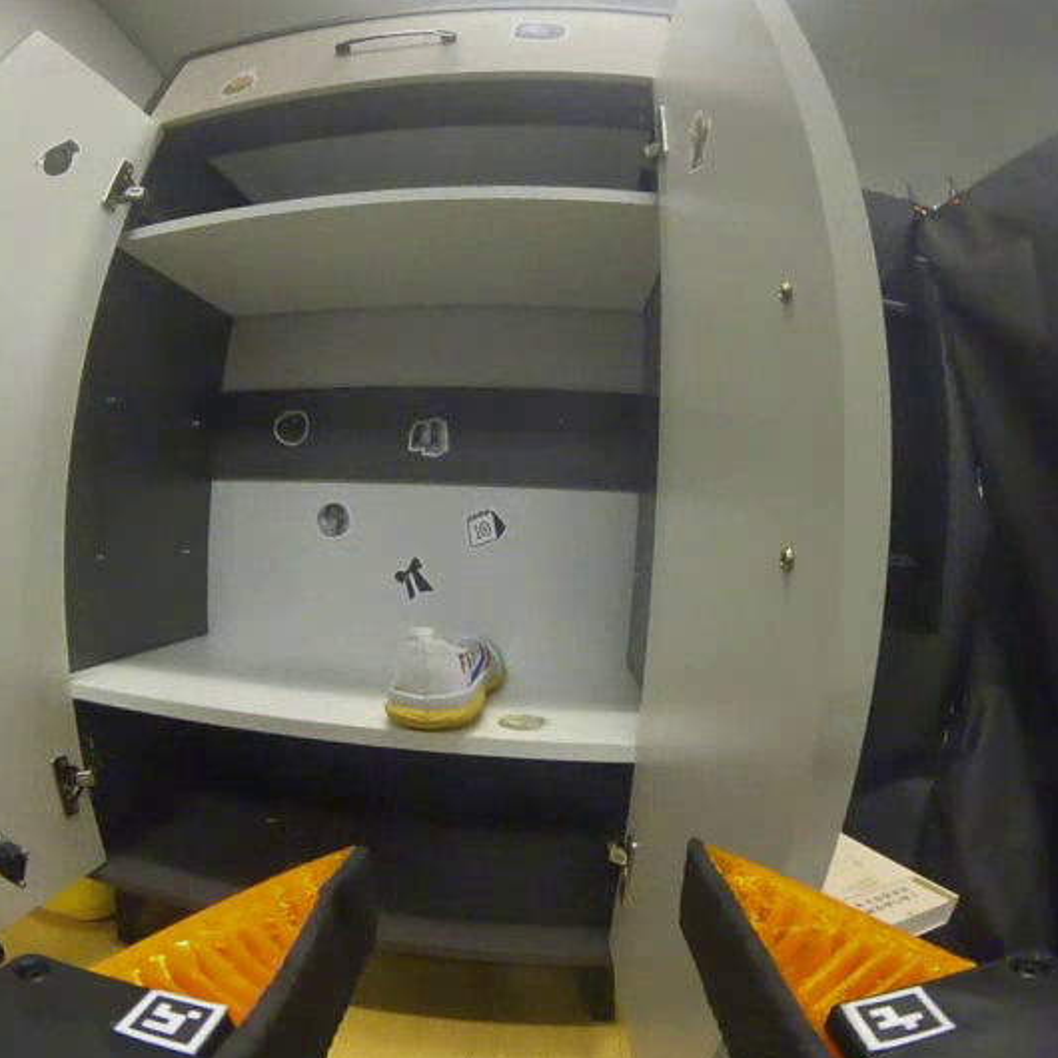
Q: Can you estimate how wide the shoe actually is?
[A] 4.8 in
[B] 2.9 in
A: B
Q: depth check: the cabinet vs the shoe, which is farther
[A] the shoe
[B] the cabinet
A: B
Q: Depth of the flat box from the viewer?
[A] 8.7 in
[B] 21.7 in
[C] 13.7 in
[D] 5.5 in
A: B
